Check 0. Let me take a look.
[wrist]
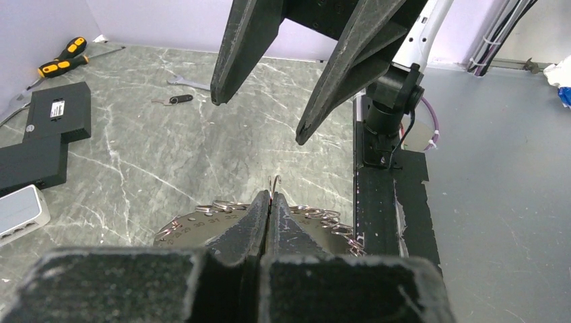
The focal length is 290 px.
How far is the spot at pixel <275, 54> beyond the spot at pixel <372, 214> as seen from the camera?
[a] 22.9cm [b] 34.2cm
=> [b]
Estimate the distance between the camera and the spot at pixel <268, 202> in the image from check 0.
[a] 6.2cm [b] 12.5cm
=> [b]
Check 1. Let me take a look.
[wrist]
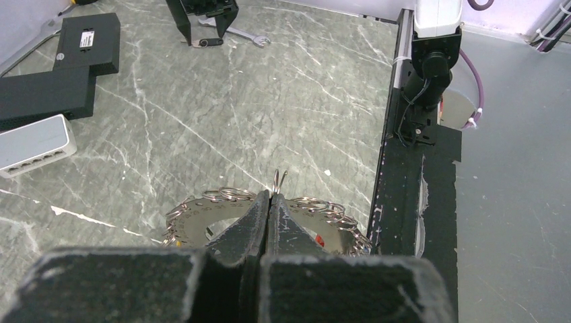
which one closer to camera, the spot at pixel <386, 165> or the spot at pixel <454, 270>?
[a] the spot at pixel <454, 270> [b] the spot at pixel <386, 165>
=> [a]
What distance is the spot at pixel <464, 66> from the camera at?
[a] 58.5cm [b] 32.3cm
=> [a]
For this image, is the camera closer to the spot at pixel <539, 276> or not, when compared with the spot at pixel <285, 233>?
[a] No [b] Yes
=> [a]
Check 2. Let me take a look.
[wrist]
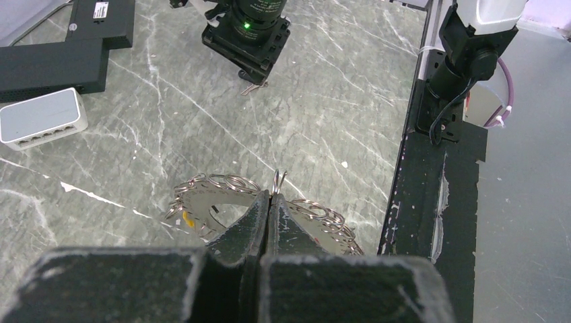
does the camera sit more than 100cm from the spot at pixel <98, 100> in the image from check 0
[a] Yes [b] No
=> [b]
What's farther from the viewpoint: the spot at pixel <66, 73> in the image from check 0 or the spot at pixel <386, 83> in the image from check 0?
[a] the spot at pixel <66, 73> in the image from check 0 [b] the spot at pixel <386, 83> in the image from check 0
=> [a]
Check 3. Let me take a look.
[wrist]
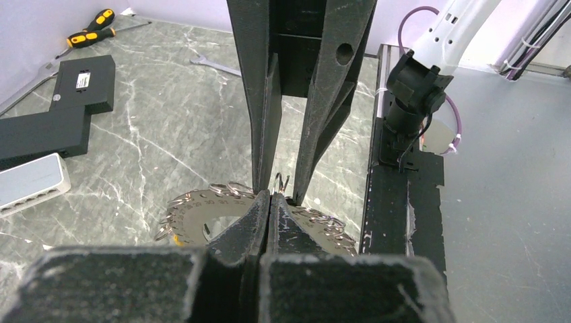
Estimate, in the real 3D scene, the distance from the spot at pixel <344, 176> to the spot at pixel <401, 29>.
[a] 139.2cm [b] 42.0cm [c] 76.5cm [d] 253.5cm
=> [b]
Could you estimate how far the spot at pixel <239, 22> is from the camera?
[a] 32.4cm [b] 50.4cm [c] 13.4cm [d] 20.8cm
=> [c]
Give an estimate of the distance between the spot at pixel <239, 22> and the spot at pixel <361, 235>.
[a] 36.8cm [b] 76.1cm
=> [a]
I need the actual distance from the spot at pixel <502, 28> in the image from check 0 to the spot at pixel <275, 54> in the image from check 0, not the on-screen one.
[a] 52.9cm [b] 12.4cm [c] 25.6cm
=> [a]
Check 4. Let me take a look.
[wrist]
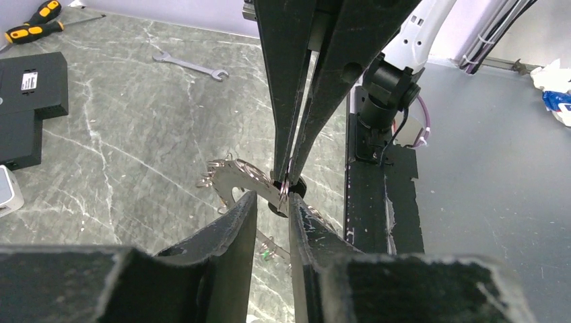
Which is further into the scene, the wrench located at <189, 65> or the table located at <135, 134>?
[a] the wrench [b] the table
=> [a]
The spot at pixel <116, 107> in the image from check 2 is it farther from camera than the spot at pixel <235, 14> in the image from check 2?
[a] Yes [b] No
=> [a]
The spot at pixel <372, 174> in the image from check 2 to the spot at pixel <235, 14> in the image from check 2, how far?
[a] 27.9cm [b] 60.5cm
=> [a]
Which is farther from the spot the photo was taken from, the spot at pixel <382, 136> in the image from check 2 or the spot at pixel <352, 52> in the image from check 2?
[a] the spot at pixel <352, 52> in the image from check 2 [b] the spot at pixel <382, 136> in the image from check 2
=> [a]
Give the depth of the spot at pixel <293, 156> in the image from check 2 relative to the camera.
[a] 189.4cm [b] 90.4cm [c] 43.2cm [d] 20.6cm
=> [c]
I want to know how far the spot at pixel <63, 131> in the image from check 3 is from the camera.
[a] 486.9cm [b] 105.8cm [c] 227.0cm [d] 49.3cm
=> [d]
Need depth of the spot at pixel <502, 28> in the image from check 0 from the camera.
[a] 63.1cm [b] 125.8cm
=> [a]
